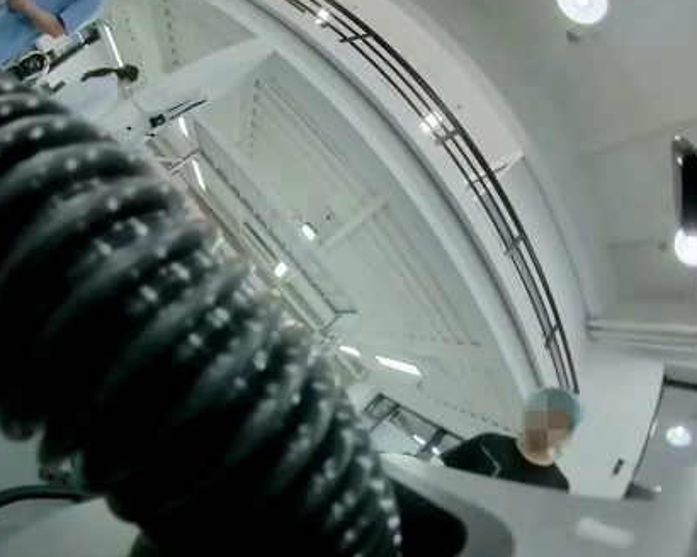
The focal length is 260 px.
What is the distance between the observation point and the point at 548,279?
3.059 m

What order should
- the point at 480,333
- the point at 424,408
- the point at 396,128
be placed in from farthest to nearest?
the point at 424,408 → the point at 480,333 → the point at 396,128

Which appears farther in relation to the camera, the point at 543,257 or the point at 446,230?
the point at 543,257

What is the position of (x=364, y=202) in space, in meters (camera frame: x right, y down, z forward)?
(0.177, -0.806, 2.756)

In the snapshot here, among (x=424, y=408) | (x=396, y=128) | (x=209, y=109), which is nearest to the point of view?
(x=396, y=128)

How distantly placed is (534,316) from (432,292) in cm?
126.7

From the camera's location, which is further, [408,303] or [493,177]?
[408,303]

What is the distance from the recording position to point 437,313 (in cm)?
303.6

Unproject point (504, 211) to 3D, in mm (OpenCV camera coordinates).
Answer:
(1692, -773, 2668)

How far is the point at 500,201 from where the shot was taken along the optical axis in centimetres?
265.9

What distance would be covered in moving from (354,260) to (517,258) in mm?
2042

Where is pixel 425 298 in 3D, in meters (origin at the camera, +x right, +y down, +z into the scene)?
(0.917, 0.215, 3.020)

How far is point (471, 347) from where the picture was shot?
2858 millimetres

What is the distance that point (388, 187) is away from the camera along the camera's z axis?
2045 mm

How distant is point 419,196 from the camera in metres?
1.925

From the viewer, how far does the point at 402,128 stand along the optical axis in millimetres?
1871

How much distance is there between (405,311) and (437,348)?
0.679 meters

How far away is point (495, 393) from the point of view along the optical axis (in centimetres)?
301.4

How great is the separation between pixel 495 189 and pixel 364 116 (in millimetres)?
1630

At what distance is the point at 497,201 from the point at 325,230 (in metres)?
2.183

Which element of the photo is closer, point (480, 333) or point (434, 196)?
point (434, 196)

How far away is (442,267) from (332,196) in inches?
62.65

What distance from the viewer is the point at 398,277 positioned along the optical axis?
318.2cm
